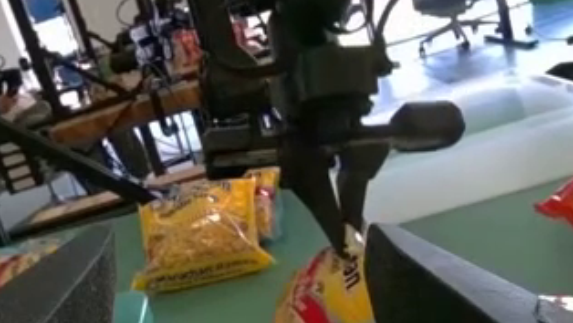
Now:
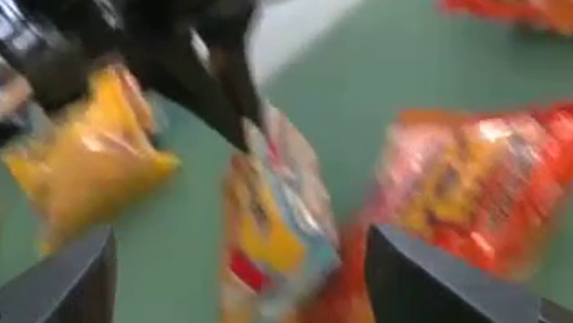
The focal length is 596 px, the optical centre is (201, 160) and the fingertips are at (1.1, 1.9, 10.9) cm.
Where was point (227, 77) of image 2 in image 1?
[346, 191]
